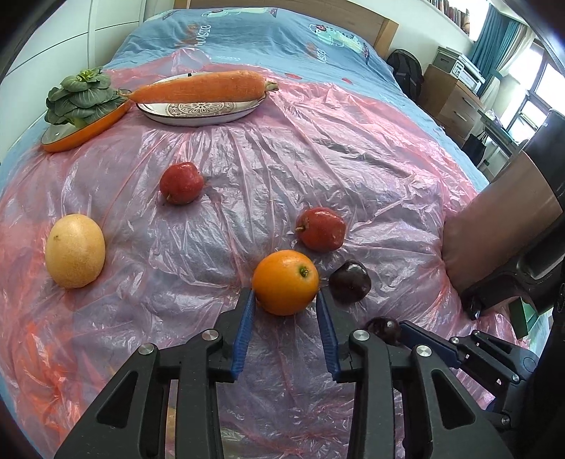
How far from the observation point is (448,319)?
0.15 m

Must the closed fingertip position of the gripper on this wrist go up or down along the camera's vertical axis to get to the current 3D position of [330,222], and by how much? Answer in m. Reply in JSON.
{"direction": "up", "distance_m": 0.045}

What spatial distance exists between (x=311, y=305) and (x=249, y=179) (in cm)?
11.0

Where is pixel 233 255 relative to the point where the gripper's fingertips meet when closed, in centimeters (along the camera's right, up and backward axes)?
(-3.1, 2.4, -0.5)

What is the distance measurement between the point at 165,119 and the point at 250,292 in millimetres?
224

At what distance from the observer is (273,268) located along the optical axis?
11.6 cm

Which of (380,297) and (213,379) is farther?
(380,297)

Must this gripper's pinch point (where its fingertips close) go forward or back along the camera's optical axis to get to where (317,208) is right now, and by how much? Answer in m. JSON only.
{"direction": "forward", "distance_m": 0.020}

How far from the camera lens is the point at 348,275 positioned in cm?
13.7

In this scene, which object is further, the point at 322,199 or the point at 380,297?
the point at 322,199

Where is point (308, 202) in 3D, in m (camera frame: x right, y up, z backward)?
(0.020, 0.029, -0.171)

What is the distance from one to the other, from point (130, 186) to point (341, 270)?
0.583 ft

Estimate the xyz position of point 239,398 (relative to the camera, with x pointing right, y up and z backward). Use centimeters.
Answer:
(-2.3, -8.6, -9.2)

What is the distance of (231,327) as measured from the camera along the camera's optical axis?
0.09m

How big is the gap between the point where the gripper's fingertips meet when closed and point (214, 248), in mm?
53

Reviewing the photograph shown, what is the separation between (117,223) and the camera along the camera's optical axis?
0.13 metres

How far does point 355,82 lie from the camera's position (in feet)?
1.84

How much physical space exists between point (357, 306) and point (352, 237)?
55mm

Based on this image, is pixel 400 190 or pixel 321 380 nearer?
pixel 321 380

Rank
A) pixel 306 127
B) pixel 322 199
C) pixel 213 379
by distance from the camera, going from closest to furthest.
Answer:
1. pixel 213 379
2. pixel 322 199
3. pixel 306 127

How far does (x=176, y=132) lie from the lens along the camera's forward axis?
19.6 centimetres

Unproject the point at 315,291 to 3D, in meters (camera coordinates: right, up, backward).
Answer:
(0.018, -0.030, -0.120)

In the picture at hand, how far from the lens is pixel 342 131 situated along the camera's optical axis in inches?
10.04

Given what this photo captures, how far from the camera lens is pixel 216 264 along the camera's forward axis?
130 millimetres

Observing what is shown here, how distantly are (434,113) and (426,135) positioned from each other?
1.33 m

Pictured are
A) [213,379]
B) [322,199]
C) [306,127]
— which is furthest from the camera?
[306,127]
